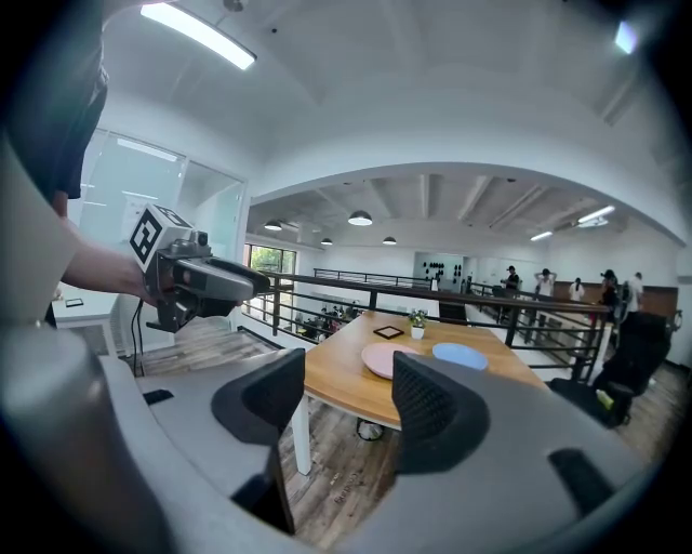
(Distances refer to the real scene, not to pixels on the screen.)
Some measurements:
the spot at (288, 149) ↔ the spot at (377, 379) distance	9 feet
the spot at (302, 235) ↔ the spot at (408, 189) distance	13 feet
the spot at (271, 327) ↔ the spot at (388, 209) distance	17 feet
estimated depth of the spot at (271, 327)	7 feet
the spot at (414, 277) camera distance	21 feet
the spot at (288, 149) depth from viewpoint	6 feet
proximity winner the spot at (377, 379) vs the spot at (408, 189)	the spot at (377, 379)
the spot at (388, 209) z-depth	18 feet
